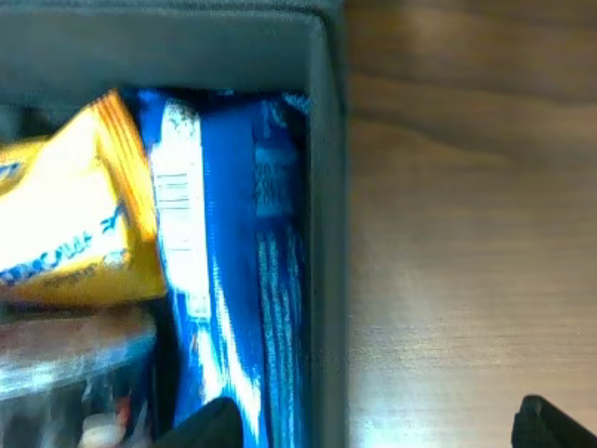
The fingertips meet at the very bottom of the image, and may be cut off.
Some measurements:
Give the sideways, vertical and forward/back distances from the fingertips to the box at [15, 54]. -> I can touch the box with my fingertips by moving 9.6 cm to the left, 6.8 cm up and 6.6 cm forward.
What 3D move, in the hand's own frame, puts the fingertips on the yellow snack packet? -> The TCP reaches the yellow snack packet after a tool-frame translation of 8.6 cm to the left, 3.1 cm up and 4.4 cm forward.
